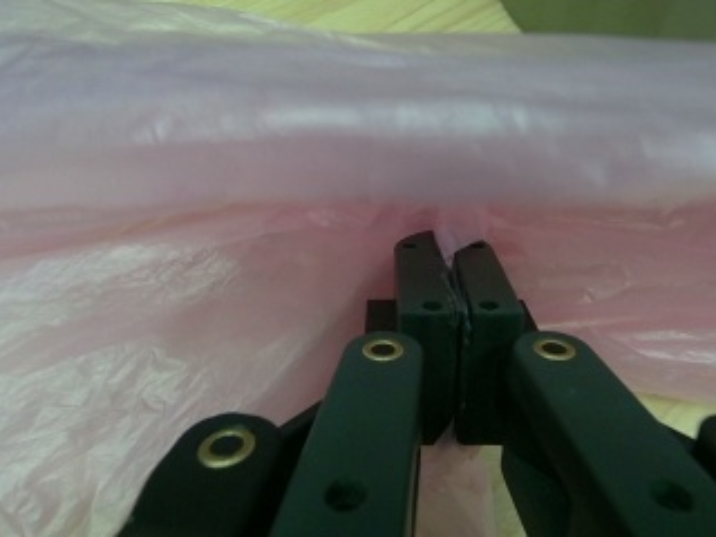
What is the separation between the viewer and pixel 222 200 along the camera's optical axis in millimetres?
137

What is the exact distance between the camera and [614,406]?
2.38 inches

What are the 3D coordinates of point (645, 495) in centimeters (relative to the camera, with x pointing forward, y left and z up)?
(4.7, -2.9, -2.3)

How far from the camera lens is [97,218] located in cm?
14.1

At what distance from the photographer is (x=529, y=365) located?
7.0 centimetres

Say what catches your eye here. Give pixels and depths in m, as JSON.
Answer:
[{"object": "bag", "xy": [265, 224], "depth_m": 0.140}]

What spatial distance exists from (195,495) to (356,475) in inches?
0.68

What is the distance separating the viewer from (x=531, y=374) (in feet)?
0.226

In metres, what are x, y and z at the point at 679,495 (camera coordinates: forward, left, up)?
(0.047, -0.033, -0.023)

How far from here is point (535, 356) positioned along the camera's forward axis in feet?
0.238

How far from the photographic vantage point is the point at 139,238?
14.0 cm

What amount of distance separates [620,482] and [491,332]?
0.034 meters

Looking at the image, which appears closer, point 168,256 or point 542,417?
point 542,417

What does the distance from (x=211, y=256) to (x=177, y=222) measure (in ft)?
0.048

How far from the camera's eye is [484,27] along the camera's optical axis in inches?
6.53
